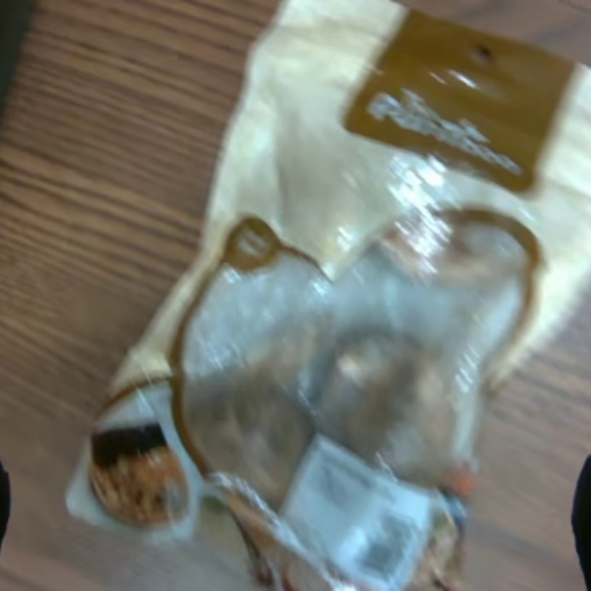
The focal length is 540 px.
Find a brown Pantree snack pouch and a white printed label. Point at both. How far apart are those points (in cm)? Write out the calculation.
Brown Pantree snack pouch: at (448, 171), depth ≈ 20.6 cm
White printed label: at (357, 514), depth ≈ 18.4 cm
Difference in the image plane ≈ 13.0 cm
Depth difference = 20.6 - 18.4 = 2.2 cm
Total distance = √(difference in the image plane² + depth difference²) = √(13.0² + 2.2²) = 13.2 cm
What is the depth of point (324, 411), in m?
0.202
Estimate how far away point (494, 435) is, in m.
0.206
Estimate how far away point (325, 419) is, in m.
0.200
